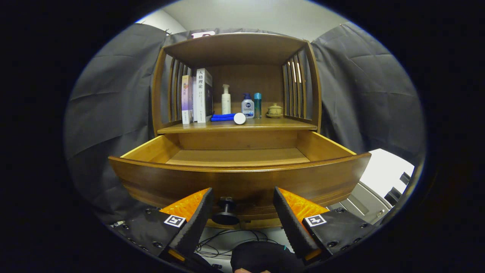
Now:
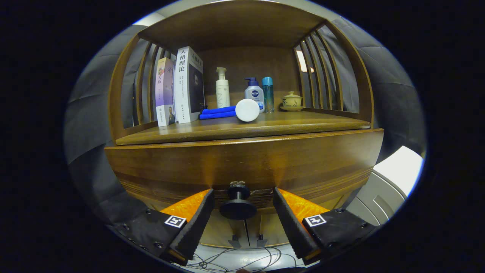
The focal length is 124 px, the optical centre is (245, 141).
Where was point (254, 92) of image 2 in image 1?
[247, 104]
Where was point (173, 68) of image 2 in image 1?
[193, 83]
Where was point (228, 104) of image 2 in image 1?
[229, 112]
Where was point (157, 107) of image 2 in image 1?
[183, 111]
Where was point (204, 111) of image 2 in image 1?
[214, 116]
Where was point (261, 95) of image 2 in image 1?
[252, 106]
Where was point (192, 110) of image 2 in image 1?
[206, 115]
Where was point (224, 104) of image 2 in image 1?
[227, 112]
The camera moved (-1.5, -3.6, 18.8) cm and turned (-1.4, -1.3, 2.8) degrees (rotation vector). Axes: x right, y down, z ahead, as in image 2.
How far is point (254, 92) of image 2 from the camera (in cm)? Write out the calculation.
Same point in image 1: (247, 104)
Lens distortion: too large to triangulate
Estimated depth ≈ 36.0 cm
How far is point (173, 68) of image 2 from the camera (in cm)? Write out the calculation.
Same point in image 1: (193, 83)
Lens distortion: too large to triangulate
Estimated depth ≈ 26.2 cm
